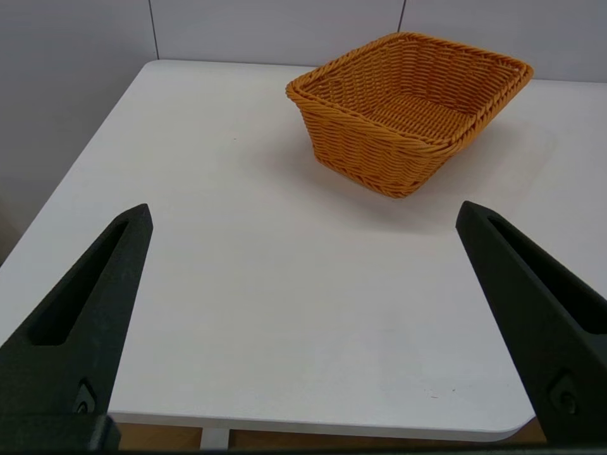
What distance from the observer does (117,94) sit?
2.335ft

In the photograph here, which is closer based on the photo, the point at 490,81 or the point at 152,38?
the point at 490,81

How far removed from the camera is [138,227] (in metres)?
0.104

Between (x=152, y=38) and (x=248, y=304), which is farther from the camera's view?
(x=152, y=38)

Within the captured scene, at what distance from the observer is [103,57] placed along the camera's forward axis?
0.665 m

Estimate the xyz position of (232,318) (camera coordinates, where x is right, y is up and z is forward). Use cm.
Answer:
(-5.7, -7.2, 32.1)

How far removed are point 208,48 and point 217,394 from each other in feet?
1.886

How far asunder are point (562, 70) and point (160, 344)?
2.570 ft

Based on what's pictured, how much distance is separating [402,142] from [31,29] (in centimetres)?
63.2

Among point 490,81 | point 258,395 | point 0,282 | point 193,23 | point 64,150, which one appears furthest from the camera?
point 64,150

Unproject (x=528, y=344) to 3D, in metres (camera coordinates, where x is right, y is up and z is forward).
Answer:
(0.049, -0.026, 0.090)

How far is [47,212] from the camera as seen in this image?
0.386 metres

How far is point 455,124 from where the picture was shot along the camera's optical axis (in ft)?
1.898

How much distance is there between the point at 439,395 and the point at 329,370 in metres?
0.079

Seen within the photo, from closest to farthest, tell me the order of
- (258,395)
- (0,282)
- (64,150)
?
1. (258,395)
2. (0,282)
3. (64,150)

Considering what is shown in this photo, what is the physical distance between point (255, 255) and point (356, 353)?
0.126 meters

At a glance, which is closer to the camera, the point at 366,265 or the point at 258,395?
the point at 258,395

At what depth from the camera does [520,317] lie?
9.4cm

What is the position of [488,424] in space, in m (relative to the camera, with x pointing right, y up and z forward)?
(0.125, -0.134, 0.281)

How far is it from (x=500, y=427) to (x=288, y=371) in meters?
0.148

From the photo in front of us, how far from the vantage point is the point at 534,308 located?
8.8 centimetres

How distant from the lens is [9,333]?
0.290m

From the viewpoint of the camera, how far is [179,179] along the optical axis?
1.458ft
